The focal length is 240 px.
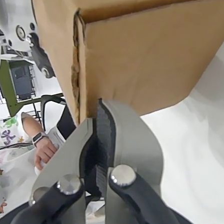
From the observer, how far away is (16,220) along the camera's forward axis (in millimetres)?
69

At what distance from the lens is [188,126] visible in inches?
6.71

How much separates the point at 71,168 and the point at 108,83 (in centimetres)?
4.1

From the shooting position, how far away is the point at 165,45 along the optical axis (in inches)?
4.04

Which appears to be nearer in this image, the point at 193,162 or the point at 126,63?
the point at 126,63

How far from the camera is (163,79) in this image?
0.127 meters

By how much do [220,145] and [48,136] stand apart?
0.847 metres

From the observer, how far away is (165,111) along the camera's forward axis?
0.197 m

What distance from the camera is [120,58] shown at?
0.324ft

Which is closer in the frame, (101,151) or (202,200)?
(101,151)

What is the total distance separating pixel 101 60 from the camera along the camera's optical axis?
9.5 cm

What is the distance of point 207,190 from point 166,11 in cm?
13.4

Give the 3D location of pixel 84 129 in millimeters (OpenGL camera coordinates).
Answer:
(-14, -8, -115)

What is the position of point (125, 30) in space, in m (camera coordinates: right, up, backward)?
(0.004, 0.029, -0.087)

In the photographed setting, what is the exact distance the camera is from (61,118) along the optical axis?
36.20 inches

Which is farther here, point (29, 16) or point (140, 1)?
point (29, 16)

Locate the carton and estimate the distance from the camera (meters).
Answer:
(137,13), 0.082 meters

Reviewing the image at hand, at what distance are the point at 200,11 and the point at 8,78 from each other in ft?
3.371
